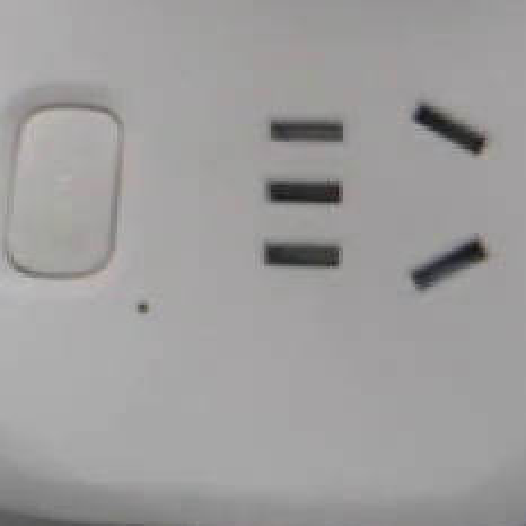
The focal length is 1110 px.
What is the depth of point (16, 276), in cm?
11.3
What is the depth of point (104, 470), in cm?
10.7
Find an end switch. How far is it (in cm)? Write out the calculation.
Pixel: (64, 188)
Endpoints: (55, 275), (73, 107)
Apparent span = √((73 - 55)² + (275 - 107)²) = 169 px
Actual span ≈ 1.8 cm
Distance = focal length × actual span / apparent span = 1110 × 1.8 / 169 = 11.8 cm
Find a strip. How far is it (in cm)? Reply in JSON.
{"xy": [276, 332], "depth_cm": 10.8}
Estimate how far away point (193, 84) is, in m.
0.12
